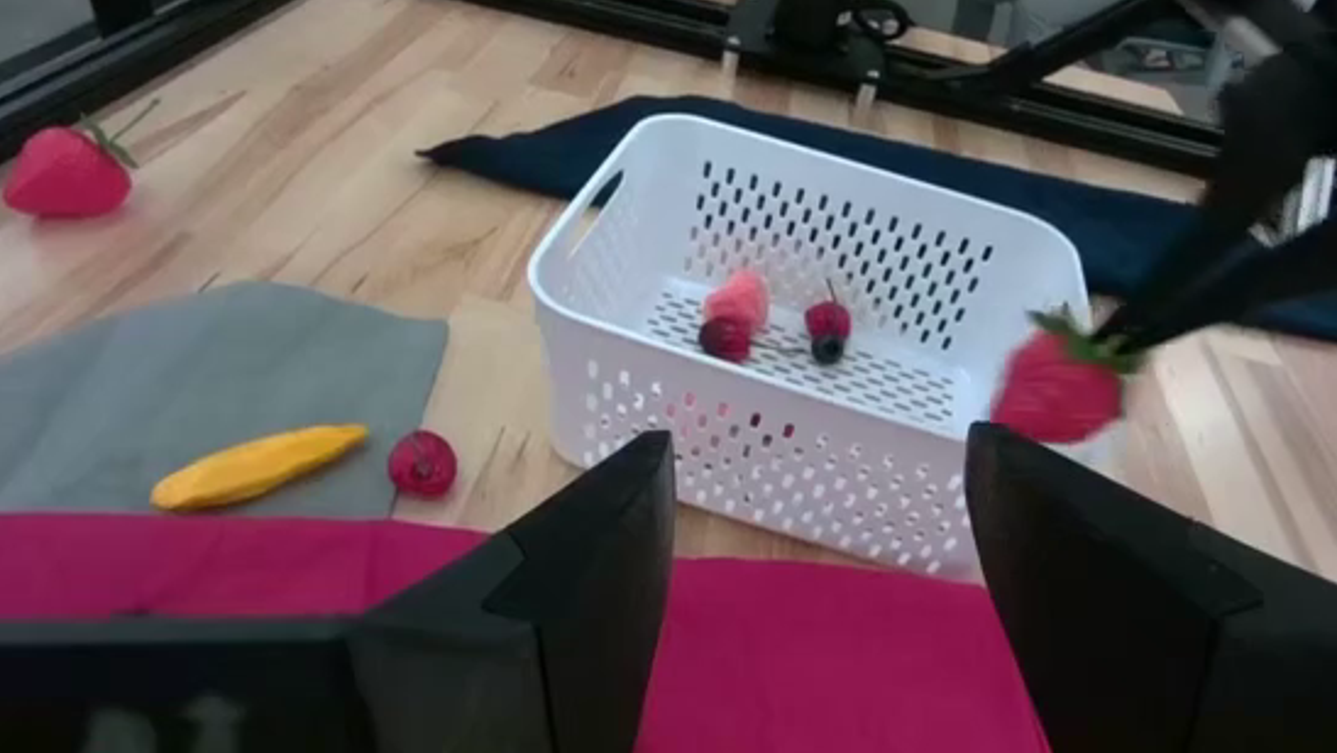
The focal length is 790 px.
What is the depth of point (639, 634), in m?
0.084
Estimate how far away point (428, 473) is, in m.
0.278
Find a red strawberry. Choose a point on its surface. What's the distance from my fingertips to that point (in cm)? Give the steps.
Where the fingertips would meet: pixel (817, 462), depth ≈ 11.0 cm
Red strawberry: pixel (424, 460), depth ≈ 27.9 cm
Forward = object depth − fingertip depth = 27.9 − 11.0 = 16.9 cm
Right of the fingertips ≈ -12.3 cm
Down from the fingertips ≈ 2.9 cm
Distance = √(forward² + right² + down²) = √(16.9² + (-12.3)² + 2.9²) = 21.1 cm
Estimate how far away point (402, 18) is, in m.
0.564
